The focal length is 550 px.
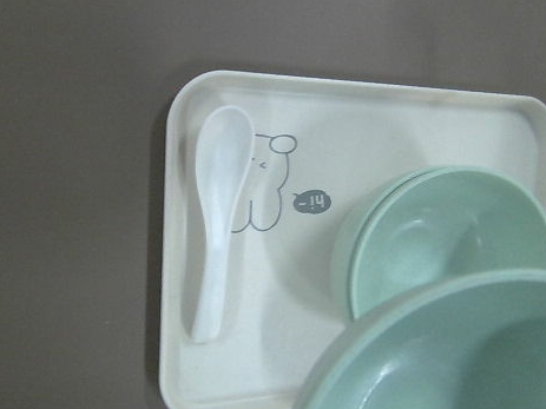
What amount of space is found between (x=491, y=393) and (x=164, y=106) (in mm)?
228

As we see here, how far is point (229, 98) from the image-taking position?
0.342m

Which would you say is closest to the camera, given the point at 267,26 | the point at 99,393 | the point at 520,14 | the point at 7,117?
the point at 7,117

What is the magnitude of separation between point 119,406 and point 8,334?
0.081 meters

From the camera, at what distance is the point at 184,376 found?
13.69 inches

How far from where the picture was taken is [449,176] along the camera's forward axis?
330 mm

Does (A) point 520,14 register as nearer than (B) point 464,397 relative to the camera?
No

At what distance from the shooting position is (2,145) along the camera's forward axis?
0.960ft

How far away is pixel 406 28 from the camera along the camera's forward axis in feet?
1.281

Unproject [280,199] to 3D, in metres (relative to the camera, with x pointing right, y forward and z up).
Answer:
(0.005, 0.362, 0.003)

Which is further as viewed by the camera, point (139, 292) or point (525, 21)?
point (525, 21)

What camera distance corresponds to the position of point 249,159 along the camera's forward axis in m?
0.335

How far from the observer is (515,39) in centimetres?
43.1

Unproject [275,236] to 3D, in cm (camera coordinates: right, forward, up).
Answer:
(0.1, 36.4, -2.1)

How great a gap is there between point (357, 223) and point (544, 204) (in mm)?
213

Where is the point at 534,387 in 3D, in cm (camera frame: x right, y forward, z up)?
(9.7, 20.8, -6.8)

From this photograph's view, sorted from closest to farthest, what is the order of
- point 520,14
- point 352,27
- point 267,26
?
point 267,26 → point 352,27 → point 520,14

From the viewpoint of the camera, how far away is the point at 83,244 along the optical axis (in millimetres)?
315

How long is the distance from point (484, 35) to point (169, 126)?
25.2 centimetres

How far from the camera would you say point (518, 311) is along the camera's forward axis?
20.0 cm

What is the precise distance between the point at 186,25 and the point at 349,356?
229 millimetres

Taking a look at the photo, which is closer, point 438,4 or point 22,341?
point 22,341

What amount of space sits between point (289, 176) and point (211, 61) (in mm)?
88
